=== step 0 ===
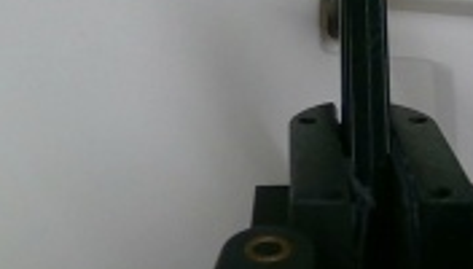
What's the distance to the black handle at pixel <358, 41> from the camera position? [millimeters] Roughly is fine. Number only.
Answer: 92
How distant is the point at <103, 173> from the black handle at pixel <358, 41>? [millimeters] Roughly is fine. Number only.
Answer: 74
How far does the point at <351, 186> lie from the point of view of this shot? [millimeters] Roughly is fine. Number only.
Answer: 81
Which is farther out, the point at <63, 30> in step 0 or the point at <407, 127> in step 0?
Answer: point at <63, 30> in step 0
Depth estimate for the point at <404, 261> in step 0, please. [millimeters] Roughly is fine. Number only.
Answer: 78
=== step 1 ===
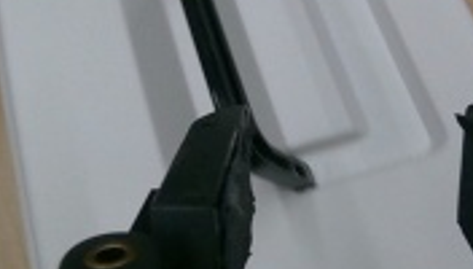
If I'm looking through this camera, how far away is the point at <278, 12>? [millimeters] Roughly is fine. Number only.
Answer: 221
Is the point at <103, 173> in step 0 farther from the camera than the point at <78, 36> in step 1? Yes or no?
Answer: No.
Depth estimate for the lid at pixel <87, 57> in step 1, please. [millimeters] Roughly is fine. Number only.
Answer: 213
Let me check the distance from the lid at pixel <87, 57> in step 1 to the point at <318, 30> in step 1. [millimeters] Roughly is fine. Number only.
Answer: 84
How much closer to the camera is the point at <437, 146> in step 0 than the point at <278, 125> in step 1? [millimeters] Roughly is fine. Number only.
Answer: 114
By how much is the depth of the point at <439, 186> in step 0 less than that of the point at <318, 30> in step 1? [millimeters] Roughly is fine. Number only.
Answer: 141
